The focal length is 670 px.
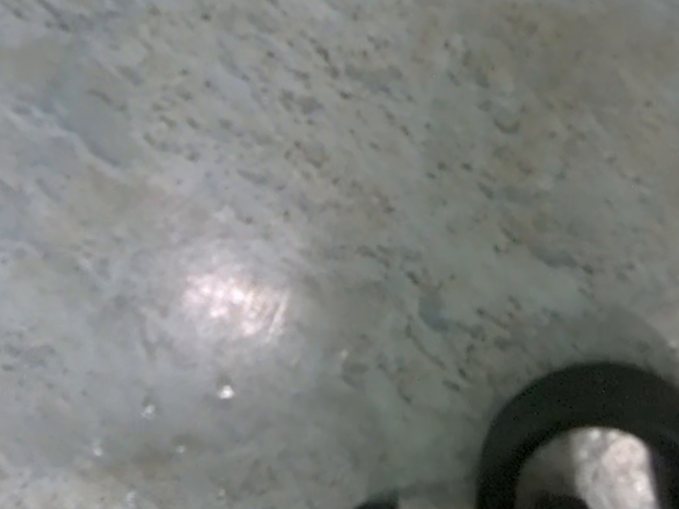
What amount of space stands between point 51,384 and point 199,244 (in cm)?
3.0

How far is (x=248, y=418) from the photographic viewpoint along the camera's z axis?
102 mm

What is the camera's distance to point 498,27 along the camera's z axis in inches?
2.98

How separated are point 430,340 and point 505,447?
0.016 metres

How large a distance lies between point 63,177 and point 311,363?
0.039 meters

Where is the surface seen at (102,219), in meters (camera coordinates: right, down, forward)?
(-0.029, -0.005, 0.095)

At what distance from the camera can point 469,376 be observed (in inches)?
3.68

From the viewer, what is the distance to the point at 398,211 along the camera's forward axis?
0.087m

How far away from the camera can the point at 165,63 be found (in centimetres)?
8.6

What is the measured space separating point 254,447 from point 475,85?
0.188 ft

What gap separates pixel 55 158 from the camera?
0.093 meters

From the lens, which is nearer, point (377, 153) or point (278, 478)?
point (377, 153)

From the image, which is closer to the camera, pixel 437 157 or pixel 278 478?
pixel 437 157

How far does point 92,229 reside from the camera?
0.096 meters

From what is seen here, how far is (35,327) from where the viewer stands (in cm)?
10.3

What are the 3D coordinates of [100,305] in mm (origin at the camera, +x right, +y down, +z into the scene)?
(-30, 5, 100)

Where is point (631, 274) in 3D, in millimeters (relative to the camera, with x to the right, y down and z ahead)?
(38, 3, 84)

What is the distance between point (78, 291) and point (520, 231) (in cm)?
5.9

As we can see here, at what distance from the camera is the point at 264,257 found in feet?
0.304

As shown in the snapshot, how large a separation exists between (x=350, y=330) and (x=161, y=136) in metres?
0.034
